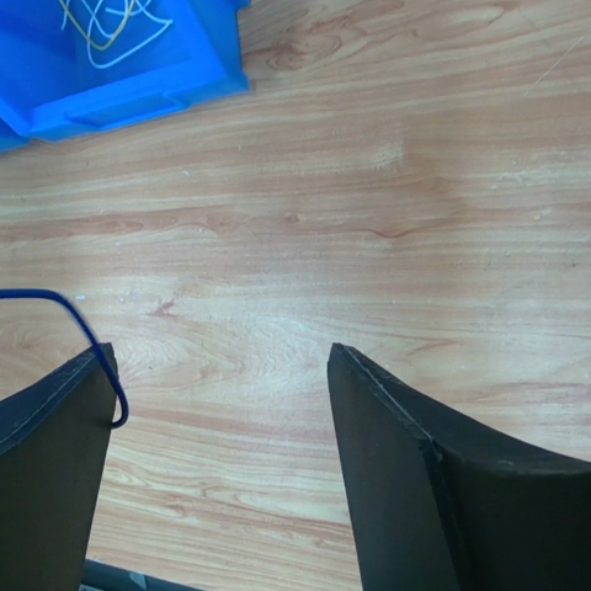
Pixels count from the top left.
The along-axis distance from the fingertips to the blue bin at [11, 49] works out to 24.6 centimetres.
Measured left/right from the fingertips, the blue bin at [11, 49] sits 13.3 centimetres left.
